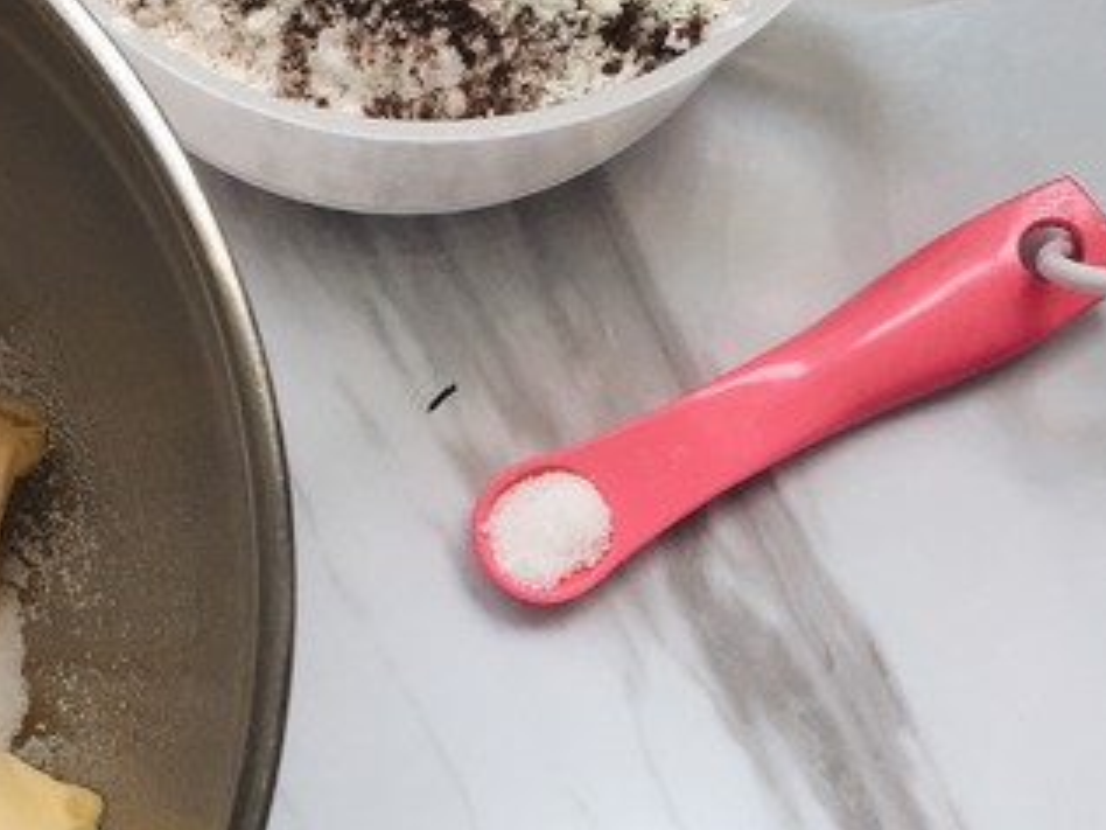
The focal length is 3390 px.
| point (470, 407) depth | 48 centimetres |
| distance from camera to the pink measuring spoon | 47 centimetres |
| true distance point (456, 506) to the pink measuring spoon @ (789, 397) | 5 centimetres |
| Euclidean distance point (470, 407) to point (19, 110) | 9 centimetres |
| lens-to-point (929, 821) distance | 48 centimetres |
| distance camera to point (19, 110) | 42 centimetres |
| depth reading for point (456, 506) | 47 centimetres |
